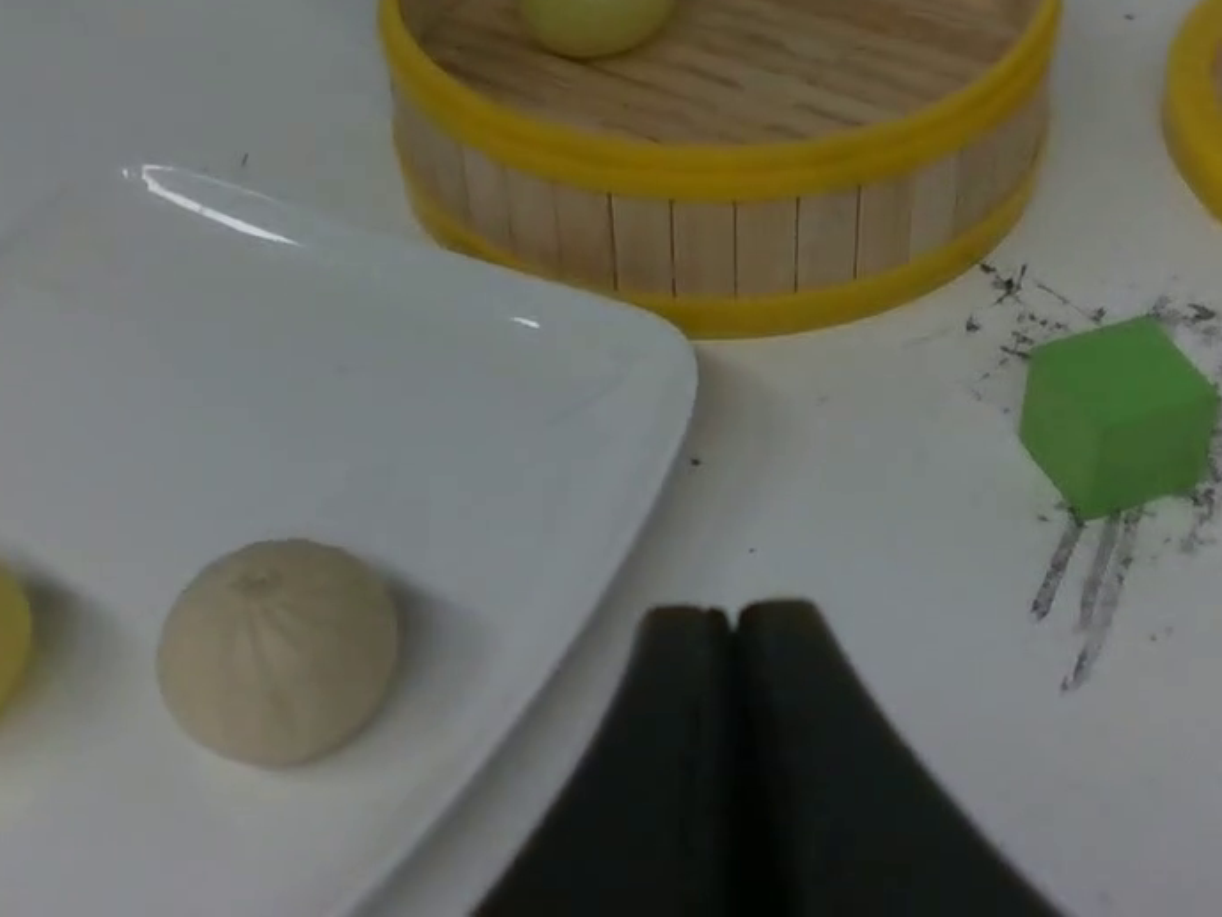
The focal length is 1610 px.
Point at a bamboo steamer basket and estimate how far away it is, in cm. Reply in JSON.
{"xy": [715, 155], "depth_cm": 44.2}
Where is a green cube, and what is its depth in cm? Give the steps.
Location: (1118, 414)
Edge pixels: (1028, 451), (1210, 382)
Size in the image = √((1210 − 1028)² + (451 − 382)²) = 195 px
Actual size ≈ 5.1 cm
Depth = focal length × actual size ÷ size in the image = 1610 × 5.1 ÷ 195 = 42.1 cm
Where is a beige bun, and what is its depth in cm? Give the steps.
Location: (281, 646)
Edge pixels: (163, 623), (398, 682)
Size in the image = √((398 − 163)² + (682 − 623)²) = 242 px
Actual size ≈ 5.5 cm
Depth = focal length × actual size ÷ size in the image = 1610 × 5.5 ÷ 242 = 36.6 cm
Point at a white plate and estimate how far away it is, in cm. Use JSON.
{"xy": [203, 350], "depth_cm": 48.6}
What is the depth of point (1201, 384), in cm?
41.1
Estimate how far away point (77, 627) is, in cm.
41.0
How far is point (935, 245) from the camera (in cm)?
48.6
